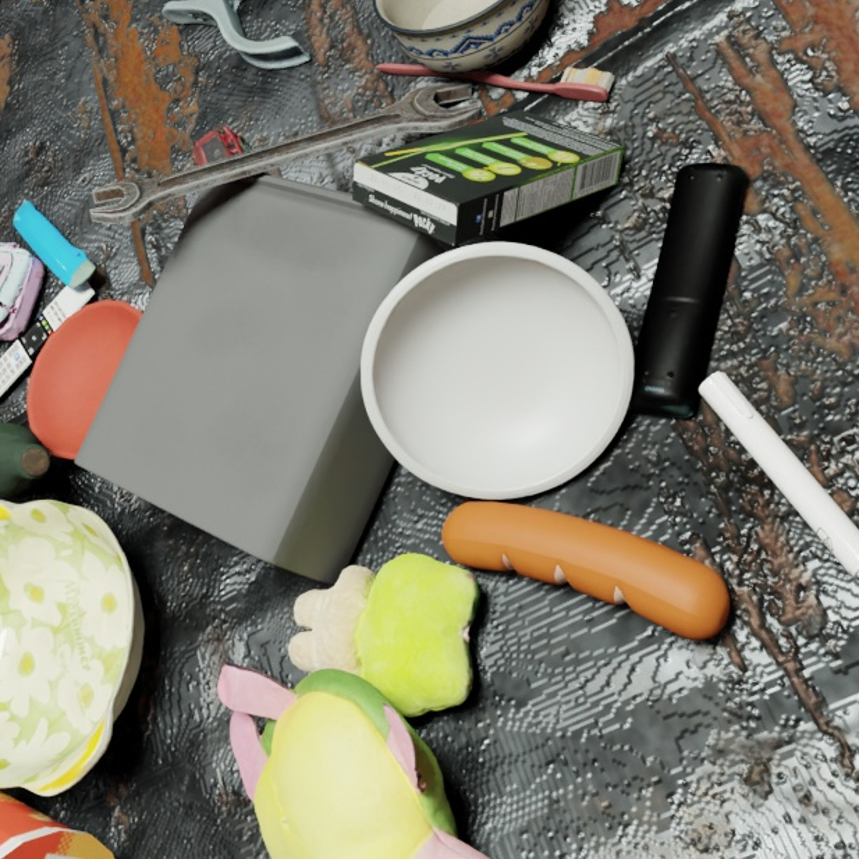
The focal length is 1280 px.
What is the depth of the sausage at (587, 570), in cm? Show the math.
Endpoints: (448, 515), (730, 608)
Real span ~ 16.0 cm
Span in the image = sqrt((730 - 448)**2 + (608 - 515)**2) = 297 px
Distance = focal length * real span / span in the image = 1280 * 16.0 / 297 = 69.0 cm
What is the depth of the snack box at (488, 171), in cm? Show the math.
Endpoints: (375, 211), (606, 139)
Real span ~ 14.3 cm
Span in the image = sqrt((606 - 375)**2 + (211 - 139)**2) = 242 px
Distance = focal length * real span / span in the image = 1280 * 14.3 / 242 = 75.6 cm
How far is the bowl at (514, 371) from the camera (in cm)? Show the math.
Endpoints: (360, 371), (634, 371)
Real span ~ 15.6 cm
Span in the image = 634 - 360 = 274 px
Distance = focal length * real span / span in the image = 1280 * 15.6 / 274 = 72.9 cm
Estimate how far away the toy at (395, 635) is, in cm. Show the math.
Endpoints: (289, 641), (470, 641)
Real span ~ 10.4 cm
Span in the image = 470 - 289 = 181 px
Distance = focal length * real span / span in the image = 1280 * 10.4 / 181 = 73.5 cm
